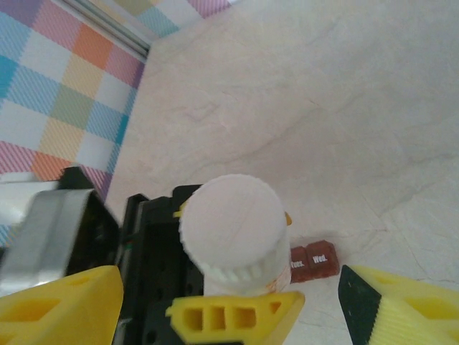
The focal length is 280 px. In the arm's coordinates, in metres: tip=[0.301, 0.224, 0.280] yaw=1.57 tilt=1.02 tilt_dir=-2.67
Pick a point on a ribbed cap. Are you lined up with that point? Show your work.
Ribbed cap: pixel (234, 229)
Going straight down, the gripper lands at: (243, 280)
Gap right in the picture ≈ -0.001 m
Gap up in the picture ≈ 0.017 m
Picture right, in the arm's axes = (cos(yaw), sin(yaw)) = (cos(1.57), sin(1.57)) = (0.001, 1.000)
Picture up, in the arm's axes = (-sin(yaw), cos(yaw)) = (-1.000, 0.001)
Move = gap right × picture right + gap up × picture up = -0.001 × (0.001, 1.000) + 0.017 × (-1.000, 0.001) = (-0.017, -0.001) m
New position = tip + move = (0.301, 0.224) + (-0.017, -0.001) = (0.284, 0.223) m
Length of the move = √((-0.017)² + (-0.001)²) = 0.017 m
Lined up (within 0.02 m)? 0.017 < 0.02, so yes
